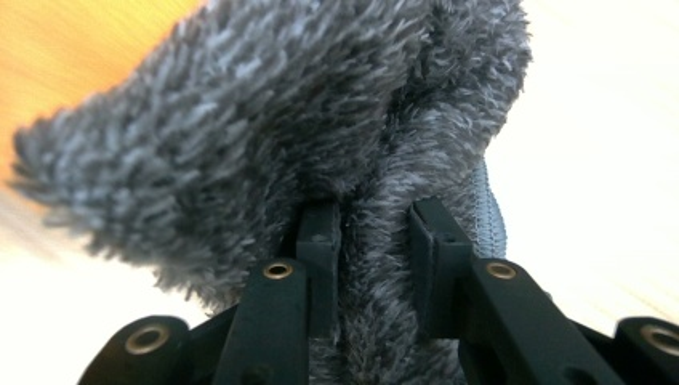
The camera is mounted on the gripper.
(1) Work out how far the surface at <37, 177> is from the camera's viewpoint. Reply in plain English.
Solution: In this image, the depth of the surface at <37, 177> is roughly 61 millimeters.
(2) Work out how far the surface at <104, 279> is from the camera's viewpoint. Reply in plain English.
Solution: In this image, the depth of the surface at <104, 279> is roughly 143 millimeters.
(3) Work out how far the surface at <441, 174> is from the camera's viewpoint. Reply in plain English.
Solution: In this image, the depth of the surface at <441, 174> is roughly 96 millimeters.
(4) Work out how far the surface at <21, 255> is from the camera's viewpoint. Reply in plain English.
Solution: In this image, the depth of the surface at <21, 255> is roughly 142 millimeters.
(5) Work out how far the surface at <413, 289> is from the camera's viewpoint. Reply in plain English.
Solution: In this image, the depth of the surface at <413, 289> is roughly 89 millimeters.
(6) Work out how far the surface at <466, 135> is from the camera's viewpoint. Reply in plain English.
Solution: In this image, the depth of the surface at <466, 135> is roughly 96 millimeters.
